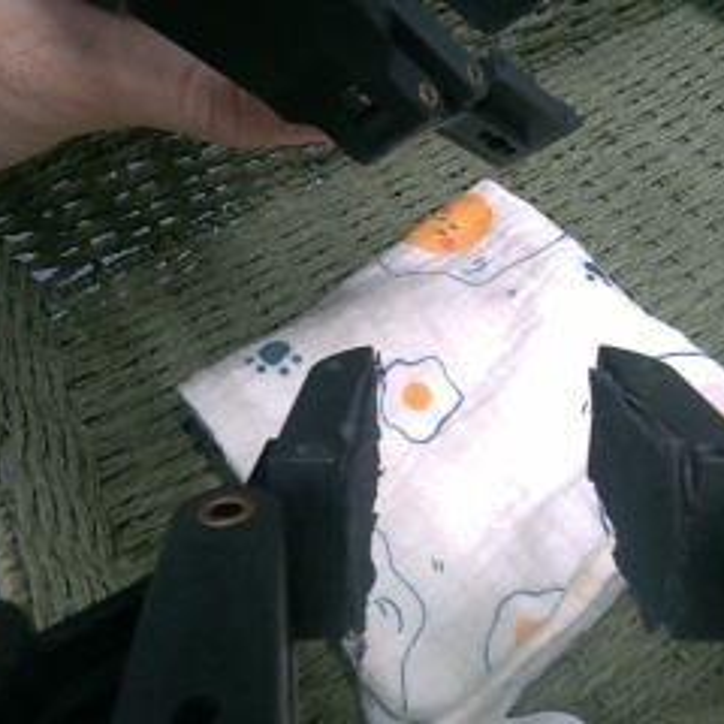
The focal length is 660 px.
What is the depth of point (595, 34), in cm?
33.3
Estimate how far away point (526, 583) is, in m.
0.180
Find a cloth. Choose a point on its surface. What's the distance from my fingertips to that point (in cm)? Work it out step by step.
Where the fingertips would meet: pixel (482, 399), depth ≈ 11.2 cm
Cloth: pixel (487, 309), depth ≈ 22.7 cm
Forward = object depth - fingertip depth = 22.7 - 11.2 = 11.5 cm
Right of the fingertips ≈ 1.1 cm
Down from the fingertips ≈ -2.4 cm
Straight-line distance = √(forward² + right² + down²) = √(11.5² + 1.1² + (-2.4)²) = 11.8 cm
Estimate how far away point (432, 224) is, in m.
0.252
